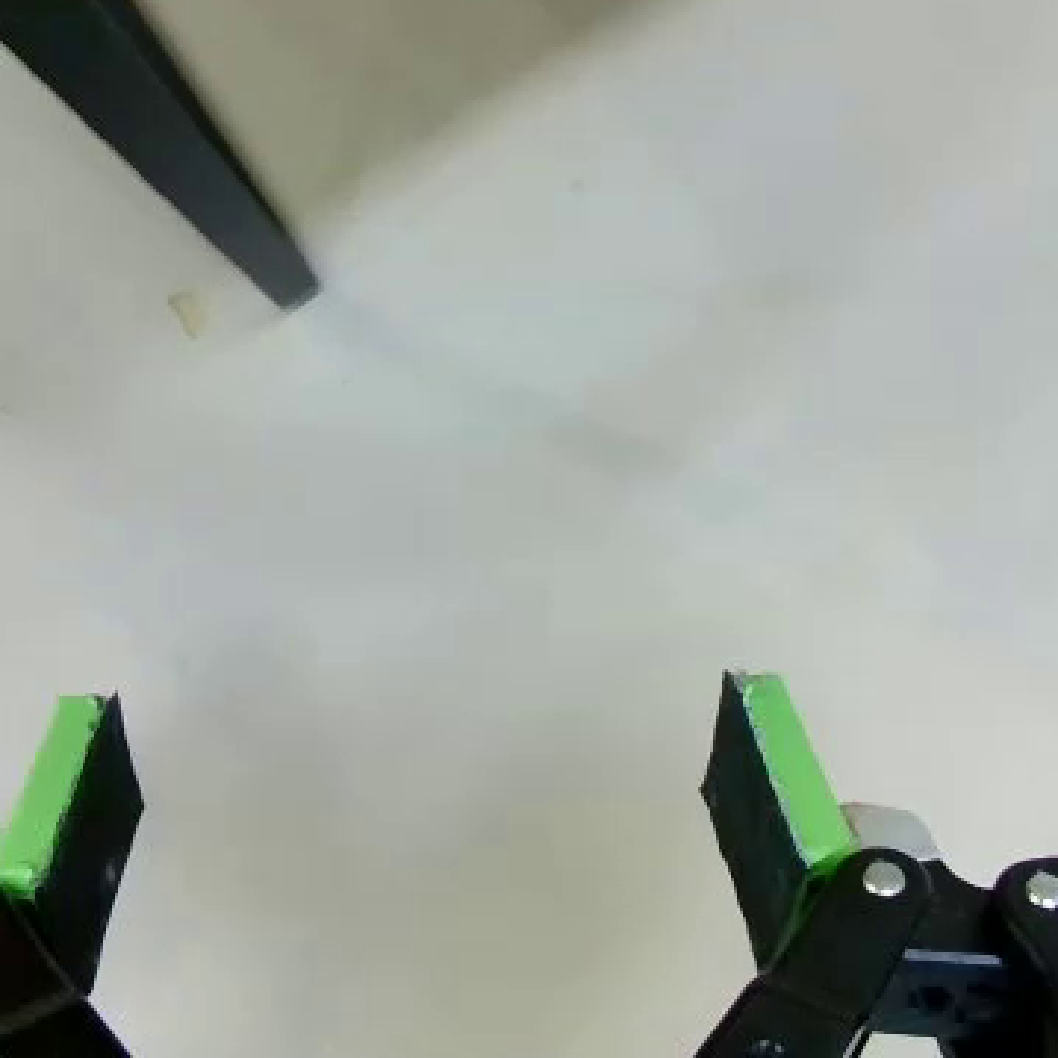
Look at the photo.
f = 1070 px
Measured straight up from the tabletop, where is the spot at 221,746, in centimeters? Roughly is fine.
0 cm
